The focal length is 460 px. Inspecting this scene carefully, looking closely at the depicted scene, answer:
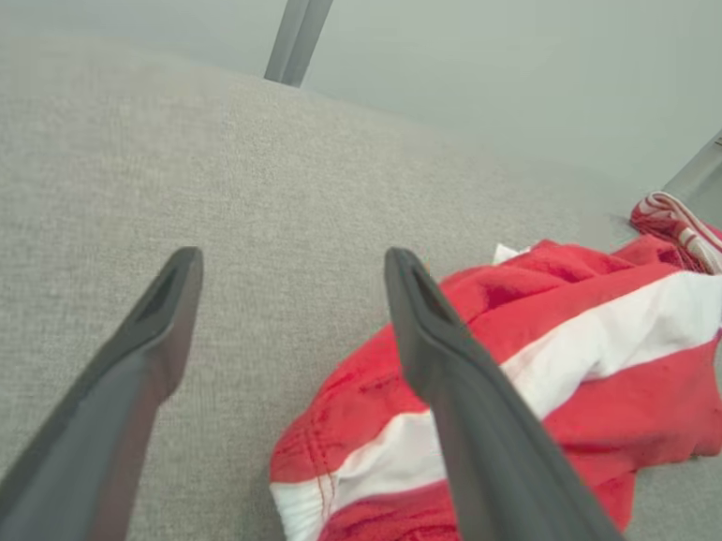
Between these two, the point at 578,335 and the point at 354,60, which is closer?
the point at 578,335

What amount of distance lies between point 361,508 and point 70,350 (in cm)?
11.7

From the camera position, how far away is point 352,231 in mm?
278

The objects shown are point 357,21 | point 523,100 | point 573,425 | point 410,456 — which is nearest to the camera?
point 410,456

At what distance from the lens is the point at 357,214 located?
0.292m

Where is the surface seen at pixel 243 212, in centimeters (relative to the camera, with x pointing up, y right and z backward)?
(3.2, -6.4, -24.6)

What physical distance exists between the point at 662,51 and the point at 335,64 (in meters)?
0.618

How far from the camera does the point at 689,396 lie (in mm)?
238

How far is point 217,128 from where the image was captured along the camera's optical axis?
0.966ft

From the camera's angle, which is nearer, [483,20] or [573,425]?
[573,425]

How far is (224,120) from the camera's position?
1.000 feet

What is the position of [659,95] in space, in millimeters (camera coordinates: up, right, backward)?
(353, 598, -991)

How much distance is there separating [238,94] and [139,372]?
319mm

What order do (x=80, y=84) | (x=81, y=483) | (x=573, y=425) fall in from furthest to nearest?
(x=80, y=84)
(x=573, y=425)
(x=81, y=483)

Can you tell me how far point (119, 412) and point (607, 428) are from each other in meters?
0.198

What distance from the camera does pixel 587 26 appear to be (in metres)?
0.816

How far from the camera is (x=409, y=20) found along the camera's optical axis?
71.3 cm

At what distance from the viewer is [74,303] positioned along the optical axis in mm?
167

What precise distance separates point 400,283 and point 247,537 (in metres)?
0.111

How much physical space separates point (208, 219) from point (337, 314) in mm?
83

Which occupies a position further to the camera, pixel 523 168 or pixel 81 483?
pixel 523 168

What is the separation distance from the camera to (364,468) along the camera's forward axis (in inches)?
5.96

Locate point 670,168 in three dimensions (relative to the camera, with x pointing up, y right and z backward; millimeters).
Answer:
(242, 727, -1182)
